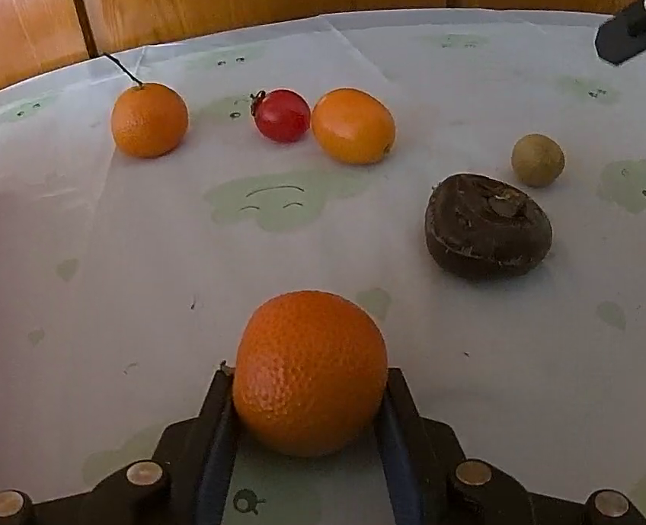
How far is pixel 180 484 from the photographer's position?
0.238 ft

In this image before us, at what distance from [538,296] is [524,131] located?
0.401 ft

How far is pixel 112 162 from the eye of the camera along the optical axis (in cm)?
22.3

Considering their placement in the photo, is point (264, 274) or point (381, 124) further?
point (381, 124)

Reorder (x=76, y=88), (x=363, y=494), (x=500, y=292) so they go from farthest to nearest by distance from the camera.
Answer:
(x=76, y=88), (x=500, y=292), (x=363, y=494)

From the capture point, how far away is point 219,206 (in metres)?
0.190

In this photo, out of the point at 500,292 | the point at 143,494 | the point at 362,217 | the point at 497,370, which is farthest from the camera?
the point at 362,217

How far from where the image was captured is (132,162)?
22.2cm

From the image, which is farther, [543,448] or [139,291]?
[139,291]

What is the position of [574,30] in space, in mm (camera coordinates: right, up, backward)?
(264, 239, -391)

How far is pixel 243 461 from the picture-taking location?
4.32 inches

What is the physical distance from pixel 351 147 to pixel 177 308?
3.96 inches

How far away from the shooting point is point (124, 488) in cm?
6.8

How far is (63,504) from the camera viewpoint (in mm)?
67

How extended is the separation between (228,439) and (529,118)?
0.235m

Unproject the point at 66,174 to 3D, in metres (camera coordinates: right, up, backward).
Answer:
(-0.136, 0.047, -0.219)

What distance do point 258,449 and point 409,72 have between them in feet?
0.851

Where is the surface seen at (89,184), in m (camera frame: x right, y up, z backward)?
(-0.116, 0.039, -0.210)

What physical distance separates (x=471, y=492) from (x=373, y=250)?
0.349ft

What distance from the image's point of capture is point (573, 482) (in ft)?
0.323

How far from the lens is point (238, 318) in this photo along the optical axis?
0.147 meters

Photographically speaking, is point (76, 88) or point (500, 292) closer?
point (500, 292)
